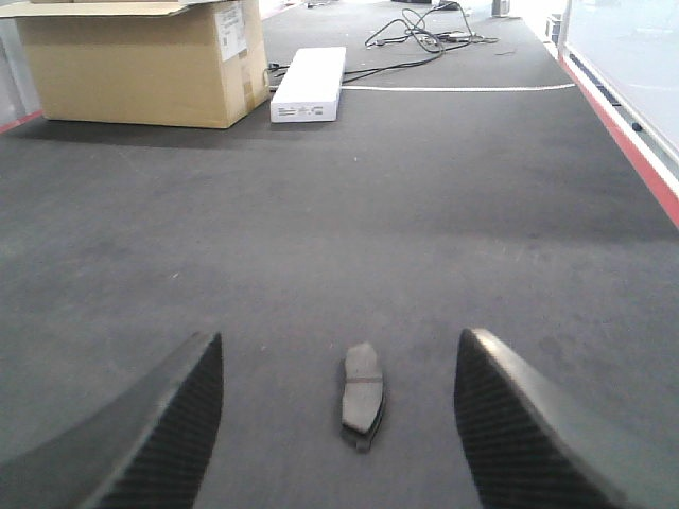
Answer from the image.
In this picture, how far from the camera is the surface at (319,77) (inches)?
50.0

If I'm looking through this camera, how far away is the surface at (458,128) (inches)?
41.7

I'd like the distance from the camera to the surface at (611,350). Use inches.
19.4

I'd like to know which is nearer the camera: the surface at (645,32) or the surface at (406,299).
surface at (406,299)

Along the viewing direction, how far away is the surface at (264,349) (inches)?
20.3

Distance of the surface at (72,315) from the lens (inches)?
22.7

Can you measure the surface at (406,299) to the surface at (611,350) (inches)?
7.9

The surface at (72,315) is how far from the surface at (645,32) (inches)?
43.6

